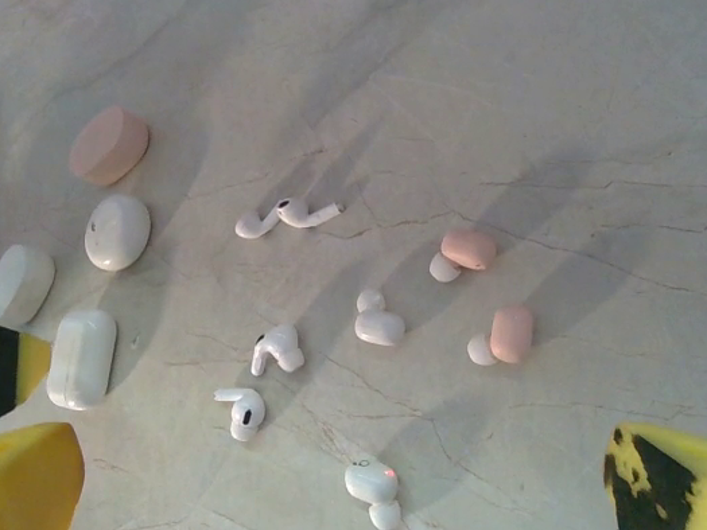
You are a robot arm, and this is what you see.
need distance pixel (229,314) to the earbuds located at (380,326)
9.5 centimetres
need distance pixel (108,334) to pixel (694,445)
31.5 centimetres
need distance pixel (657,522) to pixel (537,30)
20.6 centimetres
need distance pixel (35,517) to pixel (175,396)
21.3 centimetres
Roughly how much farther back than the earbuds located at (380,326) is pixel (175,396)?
6.2 centimetres
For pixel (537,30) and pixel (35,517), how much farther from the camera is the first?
14.7 centimetres
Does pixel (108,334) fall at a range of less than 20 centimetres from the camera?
No
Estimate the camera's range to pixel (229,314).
28.0 centimetres
